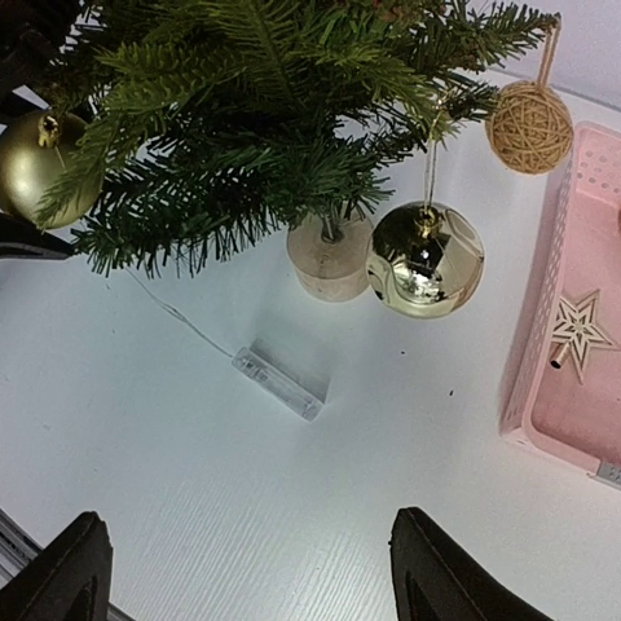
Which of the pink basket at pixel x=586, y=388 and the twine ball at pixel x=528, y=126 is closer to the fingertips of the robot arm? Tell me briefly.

The twine ball.

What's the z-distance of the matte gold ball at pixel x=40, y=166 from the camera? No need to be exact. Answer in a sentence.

I'd estimate 6 inches.

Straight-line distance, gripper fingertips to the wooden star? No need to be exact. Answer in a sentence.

It's 14 inches.

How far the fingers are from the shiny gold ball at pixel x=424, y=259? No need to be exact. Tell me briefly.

About 5 inches from the shiny gold ball at pixel x=424, y=259.

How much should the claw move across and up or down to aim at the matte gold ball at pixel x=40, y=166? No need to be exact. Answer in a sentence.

The offset is 3 inches left and 3 inches up.

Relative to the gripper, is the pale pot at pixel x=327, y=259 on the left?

Nope

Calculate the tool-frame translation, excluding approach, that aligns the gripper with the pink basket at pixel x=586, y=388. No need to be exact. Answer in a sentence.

To center the pink basket at pixel x=586, y=388 on the tool axis, the gripper moves 11 inches right and 4 inches down.

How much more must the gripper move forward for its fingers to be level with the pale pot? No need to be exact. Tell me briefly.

Roughly 11 inches ahead of the tips.

